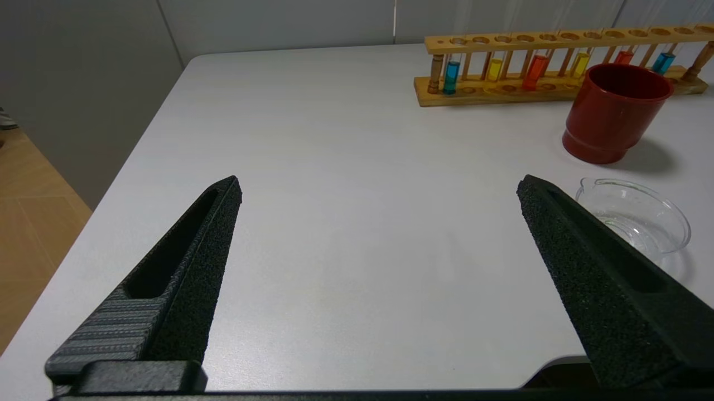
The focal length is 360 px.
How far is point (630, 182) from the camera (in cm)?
37.9
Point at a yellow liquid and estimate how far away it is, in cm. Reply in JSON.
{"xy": [494, 65], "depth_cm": 51.9}
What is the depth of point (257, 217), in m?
0.38
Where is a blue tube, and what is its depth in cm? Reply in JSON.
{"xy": [452, 67], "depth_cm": 49.2}
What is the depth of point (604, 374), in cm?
8.1
